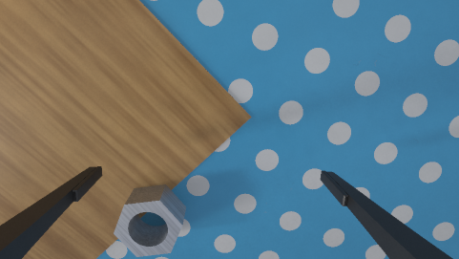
Prompt: What is the projected distance from the fingertips to the nut located at (146, 233) along the approach direction? No need to be exact. Use a full sentence.
Response: Along the gripper's pointing direction, the nut located at (146, 233) lies ahead of the fingertips by 1 cm.

Prompt: Figure out the distance from the fingertips to point (177, 69). No need to be exact. Use a full sentence.
Response: The straight-line distance between the gripper tips and point (177, 69) is 6 cm.

Prompt: Is point (51, 148) within a radius of 6 cm around the gripper fingertips? Yes or no?
Response: No

